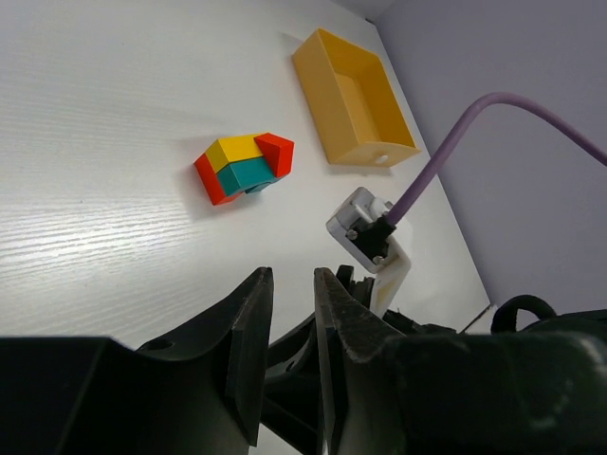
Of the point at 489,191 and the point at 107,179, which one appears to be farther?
the point at 489,191

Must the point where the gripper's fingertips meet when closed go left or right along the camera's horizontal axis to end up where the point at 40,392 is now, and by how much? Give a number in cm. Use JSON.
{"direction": "left", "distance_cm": 1.7}

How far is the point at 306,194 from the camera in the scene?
0.48 meters

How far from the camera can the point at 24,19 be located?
309 mm

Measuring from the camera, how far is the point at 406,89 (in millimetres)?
909

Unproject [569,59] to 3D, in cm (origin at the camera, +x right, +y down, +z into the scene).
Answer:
(49.2, -32.4, 68.6)

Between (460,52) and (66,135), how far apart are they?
81.3cm

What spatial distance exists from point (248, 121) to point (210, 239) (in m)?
0.17

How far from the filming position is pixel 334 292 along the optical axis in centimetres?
11.1

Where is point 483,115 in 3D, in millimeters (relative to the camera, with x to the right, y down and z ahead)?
(384, -255, 798)

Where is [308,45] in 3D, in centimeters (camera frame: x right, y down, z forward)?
(0.4, -29.1, 57.2)

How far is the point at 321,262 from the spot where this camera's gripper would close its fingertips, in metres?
0.30

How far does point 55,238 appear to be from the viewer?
260mm

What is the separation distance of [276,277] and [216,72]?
0.26 metres

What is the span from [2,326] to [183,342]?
0.23 m

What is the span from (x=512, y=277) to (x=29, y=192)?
84.3 centimetres

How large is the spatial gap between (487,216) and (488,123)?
200 mm

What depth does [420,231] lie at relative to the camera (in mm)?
688

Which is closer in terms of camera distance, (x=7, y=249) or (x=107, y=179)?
(x=7, y=249)

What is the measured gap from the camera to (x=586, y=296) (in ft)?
2.33

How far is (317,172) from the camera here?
1.710ft

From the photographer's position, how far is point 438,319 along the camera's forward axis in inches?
24.33

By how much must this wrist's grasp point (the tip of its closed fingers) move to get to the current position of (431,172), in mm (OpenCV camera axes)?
(75, -50, 55)

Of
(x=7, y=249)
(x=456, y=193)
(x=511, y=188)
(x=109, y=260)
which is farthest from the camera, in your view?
(x=456, y=193)

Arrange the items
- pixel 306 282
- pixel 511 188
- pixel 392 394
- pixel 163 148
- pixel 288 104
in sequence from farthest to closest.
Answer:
pixel 511 188 > pixel 288 104 > pixel 306 282 > pixel 163 148 > pixel 392 394

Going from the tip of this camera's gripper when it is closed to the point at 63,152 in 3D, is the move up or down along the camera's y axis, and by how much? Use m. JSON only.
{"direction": "up", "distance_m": 0.078}

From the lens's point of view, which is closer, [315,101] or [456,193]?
[315,101]
